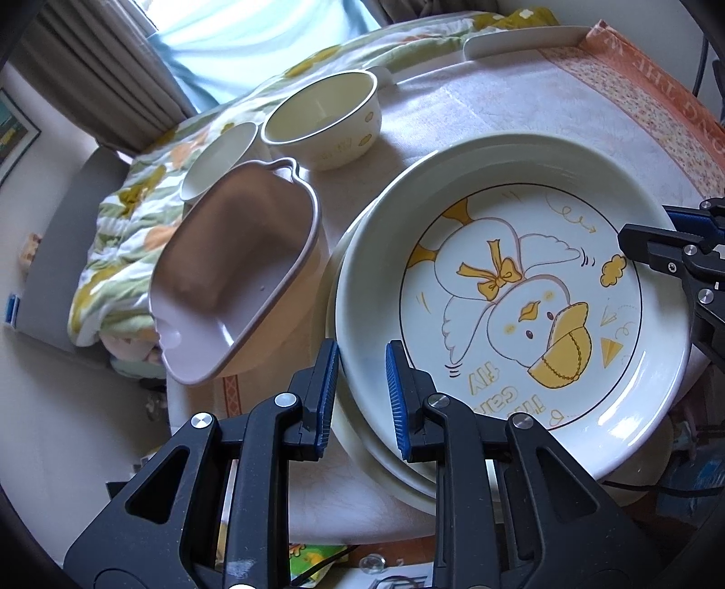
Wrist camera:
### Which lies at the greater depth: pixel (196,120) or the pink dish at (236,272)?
pixel (196,120)

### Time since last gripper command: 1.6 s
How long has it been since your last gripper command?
It has been 1.6 seconds since my last gripper command.

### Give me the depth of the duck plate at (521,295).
approximately 0.122 m

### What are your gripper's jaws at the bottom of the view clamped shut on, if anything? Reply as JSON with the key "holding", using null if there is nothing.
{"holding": null}

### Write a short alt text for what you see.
Black robot grippers reach over a table with a duck-patterned plate, a pinkish basin and two bowls, beside a bed.

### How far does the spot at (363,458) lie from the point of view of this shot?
approximately 0.101 m

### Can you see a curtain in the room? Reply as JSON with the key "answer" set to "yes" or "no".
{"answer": "yes"}

